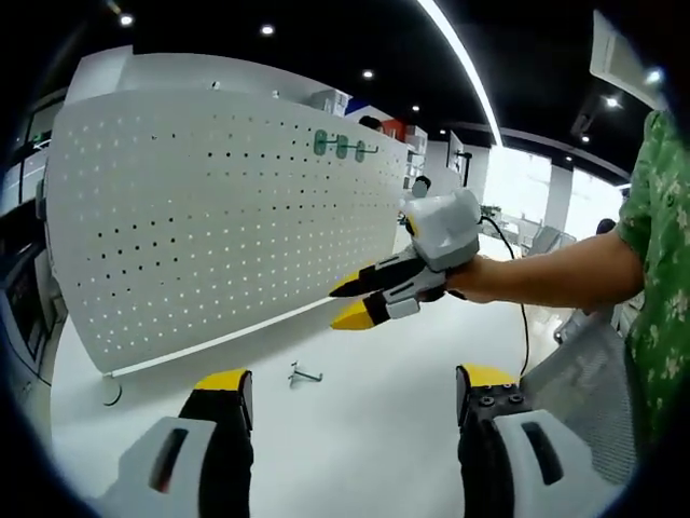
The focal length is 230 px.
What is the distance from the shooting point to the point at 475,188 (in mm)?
4786

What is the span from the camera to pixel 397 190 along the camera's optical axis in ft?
1.816

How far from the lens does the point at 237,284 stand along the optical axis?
313 mm

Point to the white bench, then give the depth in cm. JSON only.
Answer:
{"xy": [355, 432], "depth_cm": 21.2}

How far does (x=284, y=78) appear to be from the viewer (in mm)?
2217

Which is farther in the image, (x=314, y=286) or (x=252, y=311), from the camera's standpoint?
(x=314, y=286)

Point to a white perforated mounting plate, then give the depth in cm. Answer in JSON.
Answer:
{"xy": [215, 215], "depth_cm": 25.5}

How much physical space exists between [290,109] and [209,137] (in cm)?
12.9

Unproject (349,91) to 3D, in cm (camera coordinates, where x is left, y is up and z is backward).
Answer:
(1.3, 297.3, -309.6)

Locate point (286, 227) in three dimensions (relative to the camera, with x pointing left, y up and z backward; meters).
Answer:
(0.102, 0.059, -0.350)

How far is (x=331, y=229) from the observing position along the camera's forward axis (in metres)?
0.428

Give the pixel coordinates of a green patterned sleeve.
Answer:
[638, 203]

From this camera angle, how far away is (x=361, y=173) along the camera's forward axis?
1.432 feet

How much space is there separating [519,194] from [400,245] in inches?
203.56

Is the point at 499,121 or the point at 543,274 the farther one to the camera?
the point at 499,121

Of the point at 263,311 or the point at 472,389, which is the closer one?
the point at 472,389

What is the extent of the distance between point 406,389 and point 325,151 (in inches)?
15.47

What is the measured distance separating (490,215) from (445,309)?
144.99 inches

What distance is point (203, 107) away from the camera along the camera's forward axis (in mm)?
183

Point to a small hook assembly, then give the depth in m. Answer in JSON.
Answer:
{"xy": [302, 375], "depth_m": 0.283}

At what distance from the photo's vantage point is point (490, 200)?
4.627m
